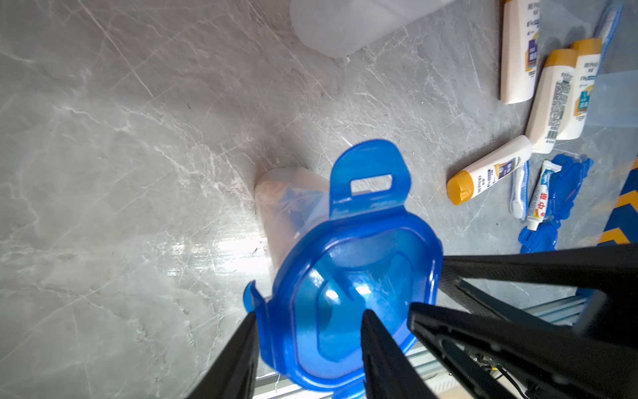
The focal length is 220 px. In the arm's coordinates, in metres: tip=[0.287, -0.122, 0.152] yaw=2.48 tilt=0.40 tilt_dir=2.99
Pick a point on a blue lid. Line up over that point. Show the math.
Blue lid: at (366, 261)
Spot straight below the gripper: (312, 322)
Error right in the picture ≈ 0.021 m
Error up in the picture ≈ 0.027 m
Picture right, in the arm's axes = (cos(yaw), sin(yaw)) = (cos(2.48), sin(2.48)) = (-0.789, 0.614)
Picture up, in the arm's axes = (-sin(yaw), cos(yaw)) = (-0.614, -0.789)
Move = error right × picture right + error up × picture up = 0.021 × (-0.789, 0.614) + 0.027 × (-0.614, -0.789) = (-0.033, -0.008) m
New position = tip + move = (0.287, -0.122) + (-0.033, -0.008) = (0.254, -0.130) m
Distance to move = √((-0.033)² + (-0.008)²) = 0.034 m
Lined up before moving (within 0.02 m)? 0.034 ≥ 0.02, so no
